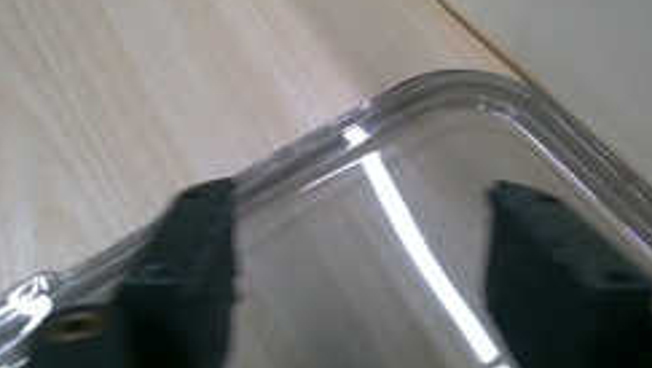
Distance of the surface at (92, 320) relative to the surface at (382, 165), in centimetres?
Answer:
9.6
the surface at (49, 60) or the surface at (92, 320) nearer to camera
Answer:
surface at (92, 320)
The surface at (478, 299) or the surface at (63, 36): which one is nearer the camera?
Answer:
surface at (478, 299)
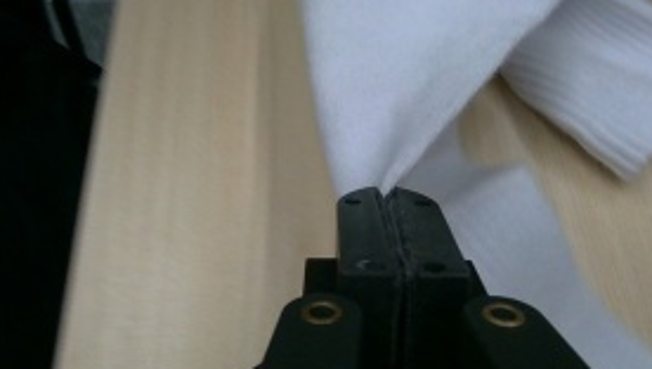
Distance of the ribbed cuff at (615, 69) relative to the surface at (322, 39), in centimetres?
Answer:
11.5
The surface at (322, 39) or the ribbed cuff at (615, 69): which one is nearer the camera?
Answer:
surface at (322, 39)
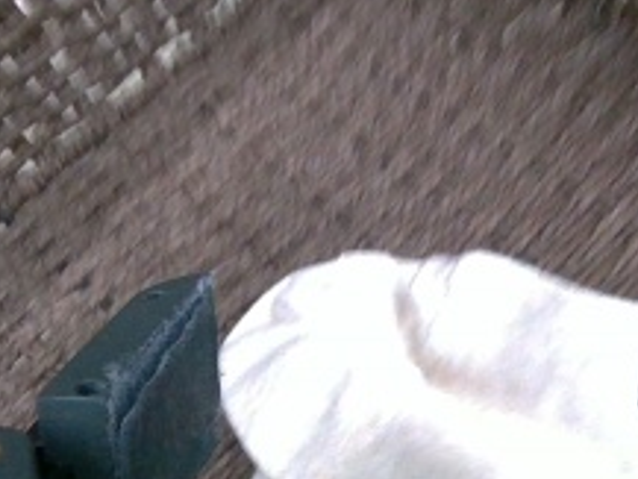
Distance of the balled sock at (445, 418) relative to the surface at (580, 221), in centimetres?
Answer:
7.9
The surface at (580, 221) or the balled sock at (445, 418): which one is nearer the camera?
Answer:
balled sock at (445, 418)
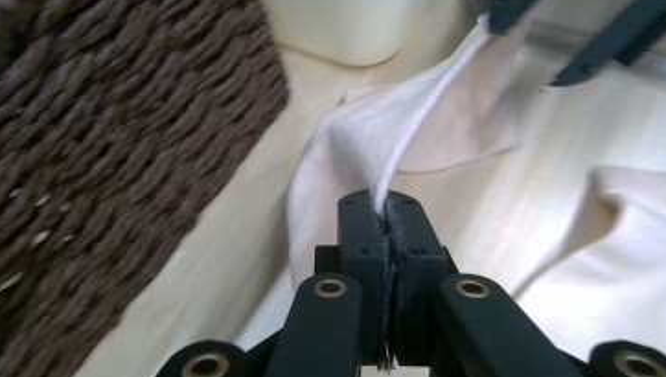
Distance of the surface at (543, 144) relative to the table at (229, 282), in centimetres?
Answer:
15.6
